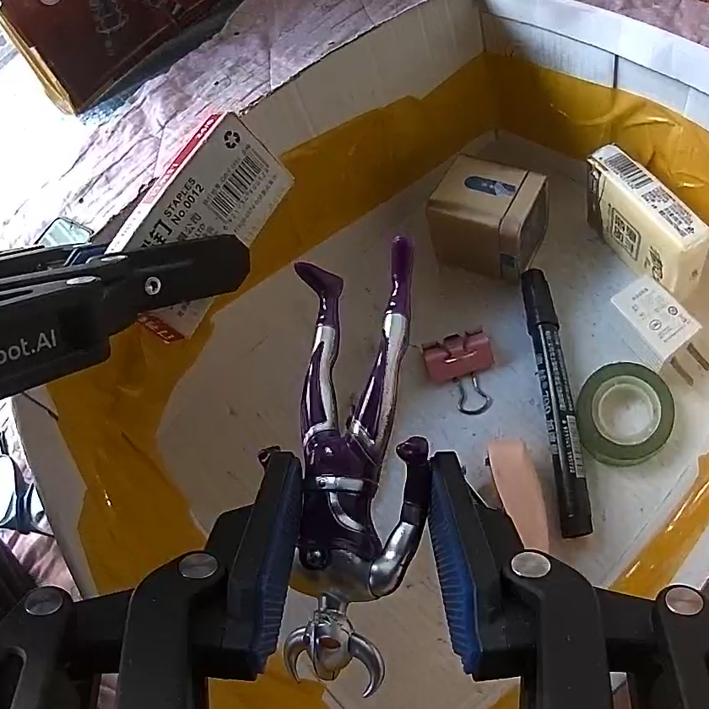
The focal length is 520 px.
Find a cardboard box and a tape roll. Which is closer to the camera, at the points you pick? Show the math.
Cardboard box: at (486, 211), depth ≈ 23.9 cm
Tape roll: at (626, 409), depth ≈ 21.6 cm
Depths: 21.6 < 23.9
Closer: tape roll
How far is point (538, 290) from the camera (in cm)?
24.9
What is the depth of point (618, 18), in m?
0.19
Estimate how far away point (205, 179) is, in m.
0.16
